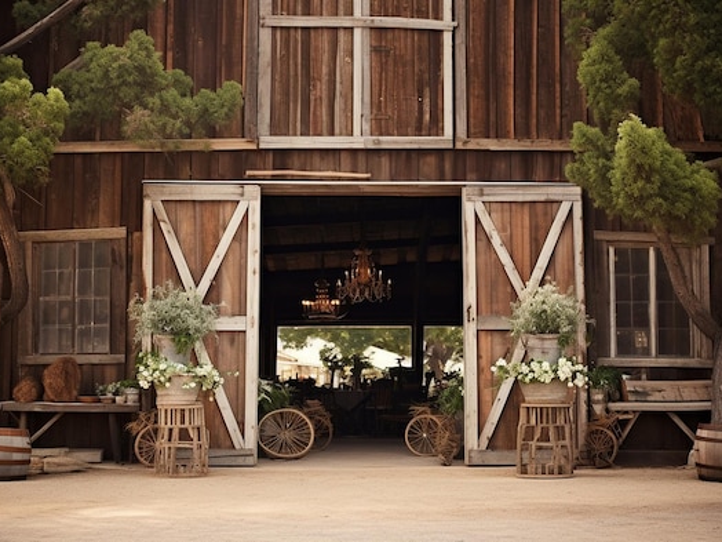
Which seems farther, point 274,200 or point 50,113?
point 274,200

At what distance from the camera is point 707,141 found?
14.3 meters

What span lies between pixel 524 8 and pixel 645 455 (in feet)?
17.0

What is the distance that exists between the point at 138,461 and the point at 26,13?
5.01 metres

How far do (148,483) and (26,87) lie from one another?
401cm

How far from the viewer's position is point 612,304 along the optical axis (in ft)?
47.0

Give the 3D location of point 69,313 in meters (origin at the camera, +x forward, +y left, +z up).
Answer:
(14.28, 3.30, -0.48)

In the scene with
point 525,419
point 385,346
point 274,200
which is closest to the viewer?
point 525,419

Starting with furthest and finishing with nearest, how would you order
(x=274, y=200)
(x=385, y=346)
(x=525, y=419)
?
(x=385, y=346), (x=274, y=200), (x=525, y=419)

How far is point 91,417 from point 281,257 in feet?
24.9

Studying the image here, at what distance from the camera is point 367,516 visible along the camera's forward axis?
9.01m

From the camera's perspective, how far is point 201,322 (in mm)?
12986

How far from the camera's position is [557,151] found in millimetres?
14212

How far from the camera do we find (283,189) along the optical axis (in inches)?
557

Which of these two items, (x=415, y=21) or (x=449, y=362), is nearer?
(x=415, y=21)

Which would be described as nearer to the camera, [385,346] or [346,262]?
[346,262]

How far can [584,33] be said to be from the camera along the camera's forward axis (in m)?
13.8

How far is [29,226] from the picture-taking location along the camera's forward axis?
47.2ft

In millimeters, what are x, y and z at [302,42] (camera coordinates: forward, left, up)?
(14086, 652, 2548)

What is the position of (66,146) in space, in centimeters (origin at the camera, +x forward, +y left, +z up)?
(1414, 330, 139)

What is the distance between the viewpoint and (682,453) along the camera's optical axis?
1410 centimetres

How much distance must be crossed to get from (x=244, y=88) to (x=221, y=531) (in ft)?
22.8

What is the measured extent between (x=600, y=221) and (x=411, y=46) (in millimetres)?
2898
